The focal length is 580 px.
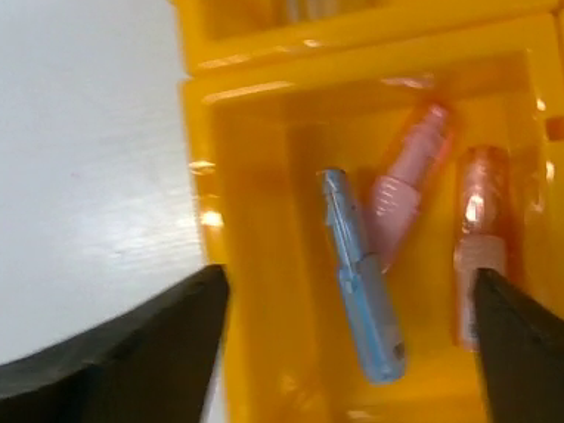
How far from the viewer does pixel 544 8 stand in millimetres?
158

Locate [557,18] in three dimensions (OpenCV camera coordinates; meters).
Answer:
(0.080, -0.057, 0.159)

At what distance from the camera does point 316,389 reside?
0.251 metres

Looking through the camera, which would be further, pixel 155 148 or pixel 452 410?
pixel 155 148

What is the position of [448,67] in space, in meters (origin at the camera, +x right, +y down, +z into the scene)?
(0.051, -0.045, 0.173)

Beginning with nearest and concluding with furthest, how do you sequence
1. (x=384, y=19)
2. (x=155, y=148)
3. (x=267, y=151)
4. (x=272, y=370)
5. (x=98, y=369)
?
(x=98, y=369), (x=384, y=19), (x=272, y=370), (x=267, y=151), (x=155, y=148)

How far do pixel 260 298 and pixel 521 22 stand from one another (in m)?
0.124

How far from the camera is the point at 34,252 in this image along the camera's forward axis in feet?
1.002

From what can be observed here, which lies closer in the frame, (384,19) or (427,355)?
(384,19)

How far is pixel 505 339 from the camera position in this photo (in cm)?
12.5

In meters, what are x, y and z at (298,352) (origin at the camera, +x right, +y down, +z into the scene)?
(0.007, 0.058, 0.238)

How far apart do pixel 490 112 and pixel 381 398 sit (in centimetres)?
13.4

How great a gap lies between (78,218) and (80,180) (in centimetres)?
1.9

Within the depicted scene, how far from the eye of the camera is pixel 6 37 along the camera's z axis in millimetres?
305

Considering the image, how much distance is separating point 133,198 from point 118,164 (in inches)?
0.70

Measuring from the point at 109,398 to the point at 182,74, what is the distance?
0.663ft

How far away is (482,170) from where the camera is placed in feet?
0.751

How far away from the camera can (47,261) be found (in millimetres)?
303

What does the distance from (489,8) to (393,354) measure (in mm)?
133

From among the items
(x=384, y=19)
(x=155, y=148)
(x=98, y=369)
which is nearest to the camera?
(x=98, y=369)

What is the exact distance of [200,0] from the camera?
0.191m

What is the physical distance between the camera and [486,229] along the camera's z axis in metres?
0.228

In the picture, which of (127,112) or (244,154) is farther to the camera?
(127,112)
